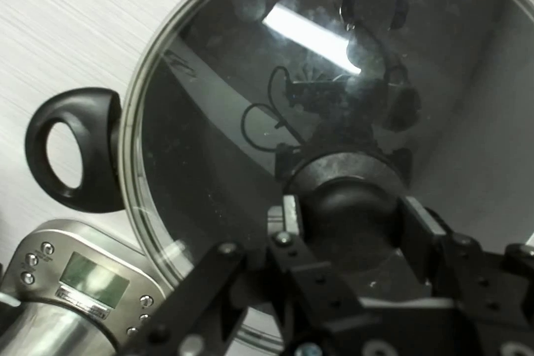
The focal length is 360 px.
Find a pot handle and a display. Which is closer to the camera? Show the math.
Pot handle: pixel (85, 108), depth ≈ 21.6 cm
Display: pixel (87, 277), depth ≈ 36.0 cm
Depths: 21.6 < 36.0
Closer to the camera: pot handle
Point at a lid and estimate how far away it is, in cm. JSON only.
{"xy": [434, 85], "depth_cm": 18.8}
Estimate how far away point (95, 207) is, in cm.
23.9
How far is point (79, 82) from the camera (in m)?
0.316
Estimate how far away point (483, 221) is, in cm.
21.0
